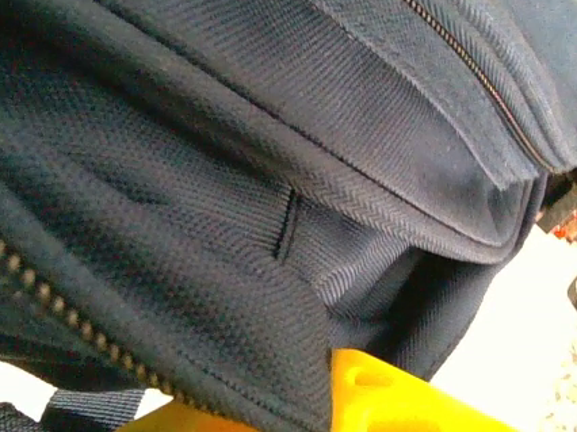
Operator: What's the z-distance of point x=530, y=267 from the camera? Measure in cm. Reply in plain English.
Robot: From where the picture was taken, point x=530, y=267 is about 66.6 centimetres away.
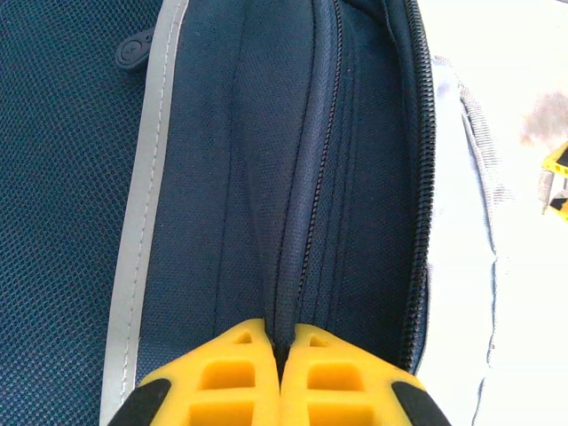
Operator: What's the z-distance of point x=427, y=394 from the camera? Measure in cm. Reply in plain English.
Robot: From where the picture was taken, point x=427, y=394 is about 6.1 centimetres away.
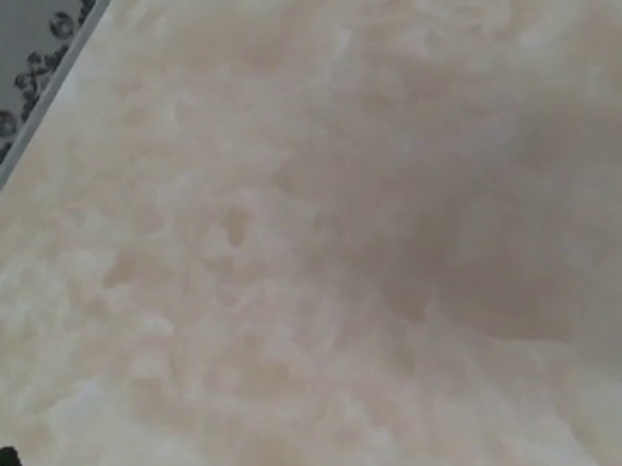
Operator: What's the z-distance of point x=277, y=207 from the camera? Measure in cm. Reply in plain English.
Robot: From where the picture was taken, point x=277, y=207 is about 23.9 centimetres away.
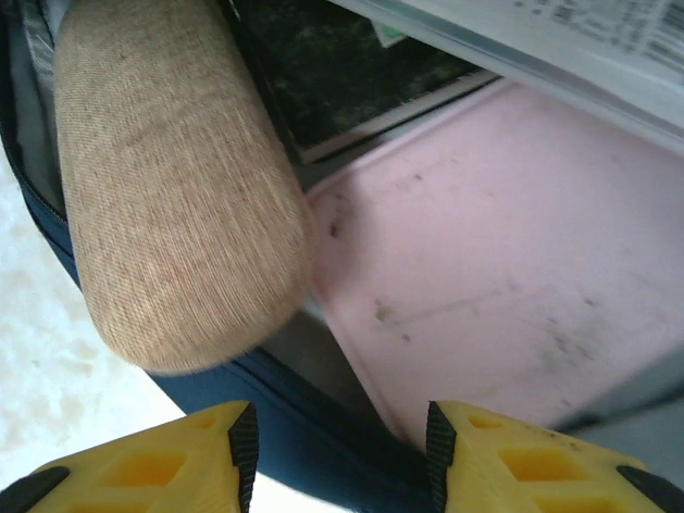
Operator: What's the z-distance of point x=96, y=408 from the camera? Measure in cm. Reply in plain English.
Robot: From where the picture was taken, point x=96, y=408 is about 19.1 centimetres away.
